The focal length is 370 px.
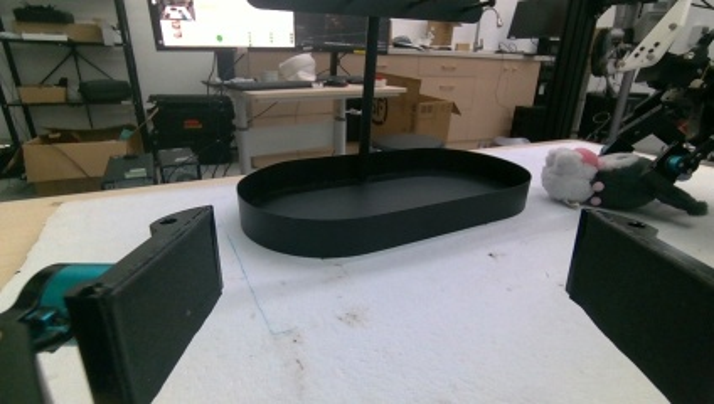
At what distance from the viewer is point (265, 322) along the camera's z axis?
199mm

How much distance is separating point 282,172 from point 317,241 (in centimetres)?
13.7

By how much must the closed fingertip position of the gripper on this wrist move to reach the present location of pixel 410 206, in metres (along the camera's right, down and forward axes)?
(0.042, -0.003, 0.243)

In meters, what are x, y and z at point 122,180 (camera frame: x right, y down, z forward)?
(-0.827, -0.073, 1.276)

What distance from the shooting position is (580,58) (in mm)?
1321

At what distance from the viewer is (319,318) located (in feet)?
0.665

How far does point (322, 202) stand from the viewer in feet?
1.176

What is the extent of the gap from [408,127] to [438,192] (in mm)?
2059

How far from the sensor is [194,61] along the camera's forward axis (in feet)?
8.965

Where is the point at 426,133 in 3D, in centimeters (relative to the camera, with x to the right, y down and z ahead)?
(45.2, -44.2, 238.1)

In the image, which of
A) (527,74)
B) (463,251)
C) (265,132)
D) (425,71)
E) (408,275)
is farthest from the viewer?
(527,74)

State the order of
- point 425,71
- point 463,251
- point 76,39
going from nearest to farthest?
1. point 463,251
2. point 76,39
3. point 425,71

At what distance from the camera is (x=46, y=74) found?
241.8 centimetres

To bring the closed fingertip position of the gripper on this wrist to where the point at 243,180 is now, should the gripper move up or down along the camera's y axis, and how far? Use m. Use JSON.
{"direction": "up", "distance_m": 0.026}

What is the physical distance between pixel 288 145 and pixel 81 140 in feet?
4.199

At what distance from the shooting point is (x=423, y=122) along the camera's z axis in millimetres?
2334

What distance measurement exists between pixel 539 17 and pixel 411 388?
357.0 cm

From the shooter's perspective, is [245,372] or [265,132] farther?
[265,132]

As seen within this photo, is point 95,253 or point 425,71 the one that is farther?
point 425,71

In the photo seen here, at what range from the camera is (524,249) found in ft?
0.926

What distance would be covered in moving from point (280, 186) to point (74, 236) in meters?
0.174

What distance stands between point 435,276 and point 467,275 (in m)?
0.022

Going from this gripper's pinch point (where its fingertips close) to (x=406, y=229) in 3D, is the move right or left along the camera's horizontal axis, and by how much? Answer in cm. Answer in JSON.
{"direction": "right", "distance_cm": 2.8}

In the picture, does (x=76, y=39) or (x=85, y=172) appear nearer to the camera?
(x=85, y=172)

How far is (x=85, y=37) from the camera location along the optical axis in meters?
2.227

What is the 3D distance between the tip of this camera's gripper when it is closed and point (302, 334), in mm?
107

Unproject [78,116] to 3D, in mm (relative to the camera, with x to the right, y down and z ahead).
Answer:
(-1899, -577, 2465)
